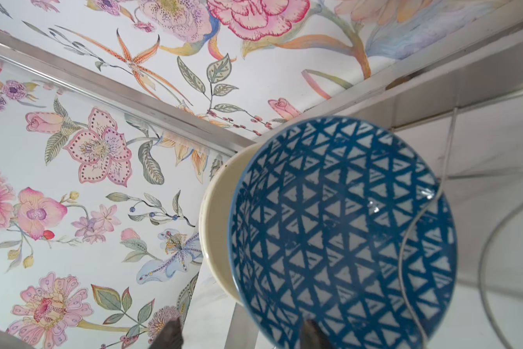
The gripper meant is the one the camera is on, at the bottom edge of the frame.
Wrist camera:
**Does the extended centerline of the gripper come within 30 millimetres of the blue lattice bowl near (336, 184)?
Options: Yes | No**
No

**The blue lattice bowl — how far ahead of the fingertips along the approach axis?
Options: 57 millimetres | 92 millimetres | 148 millimetres**
92 millimetres

